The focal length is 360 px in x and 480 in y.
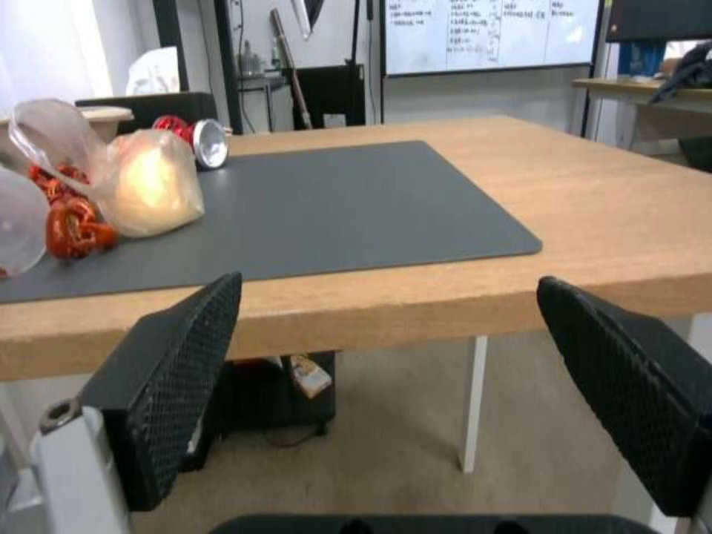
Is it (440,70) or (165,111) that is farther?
(440,70)

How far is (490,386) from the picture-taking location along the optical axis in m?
1.284

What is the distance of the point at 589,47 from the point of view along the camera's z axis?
8.295 ft

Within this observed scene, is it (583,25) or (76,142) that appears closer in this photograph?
(76,142)

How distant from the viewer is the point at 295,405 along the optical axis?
3.786 feet

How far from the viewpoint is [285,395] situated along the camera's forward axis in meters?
1.184

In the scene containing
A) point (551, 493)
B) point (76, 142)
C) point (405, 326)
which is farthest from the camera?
point (551, 493)

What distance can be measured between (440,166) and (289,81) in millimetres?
2426

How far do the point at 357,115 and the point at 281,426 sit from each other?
2.011m

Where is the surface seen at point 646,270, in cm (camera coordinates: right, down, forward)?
(15.7, 0.1, 19.4)

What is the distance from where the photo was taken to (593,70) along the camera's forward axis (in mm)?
2590

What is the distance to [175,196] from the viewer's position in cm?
29.6

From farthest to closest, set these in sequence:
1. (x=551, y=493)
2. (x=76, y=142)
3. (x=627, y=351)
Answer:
(x=551, y=493) > (x=76, y=142) > (x=627, y=351)

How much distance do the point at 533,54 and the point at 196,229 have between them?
2.812 m

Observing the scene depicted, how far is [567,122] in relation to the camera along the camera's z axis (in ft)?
9.689

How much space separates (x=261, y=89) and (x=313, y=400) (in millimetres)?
1208

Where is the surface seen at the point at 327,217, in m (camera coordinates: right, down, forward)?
(-0.025, -0.031, 0.301)

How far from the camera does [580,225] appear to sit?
249 mm

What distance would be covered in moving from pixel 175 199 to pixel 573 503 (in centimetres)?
106.3

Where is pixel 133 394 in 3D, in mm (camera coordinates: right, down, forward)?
(-40, 17, 64)

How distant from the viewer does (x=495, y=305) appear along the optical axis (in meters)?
0.189

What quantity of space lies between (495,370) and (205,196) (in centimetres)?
122.7
